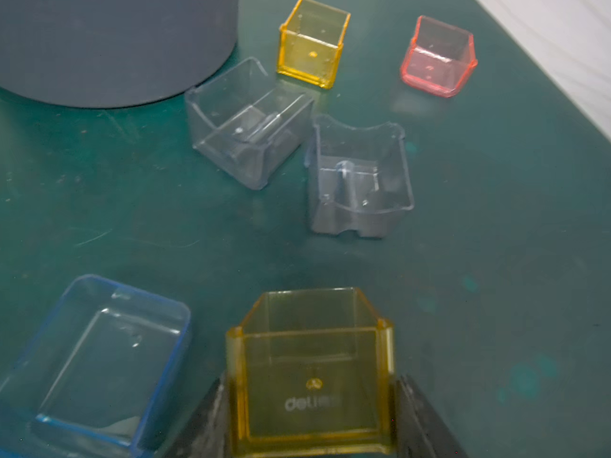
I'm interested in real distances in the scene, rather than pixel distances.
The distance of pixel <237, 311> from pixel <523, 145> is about 27.2 centimeters.
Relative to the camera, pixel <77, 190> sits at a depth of 17.7 centimeters.
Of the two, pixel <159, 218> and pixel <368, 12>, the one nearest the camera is pixel <159, 218>.
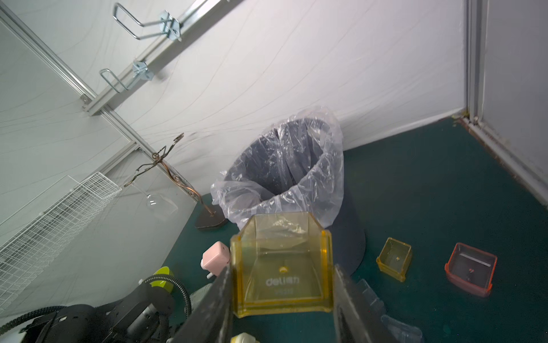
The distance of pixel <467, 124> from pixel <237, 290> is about 73.4 centimeters.
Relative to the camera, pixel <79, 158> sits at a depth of 68.1 centimeters.
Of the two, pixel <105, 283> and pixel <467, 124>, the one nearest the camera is pixel <467, 124>.
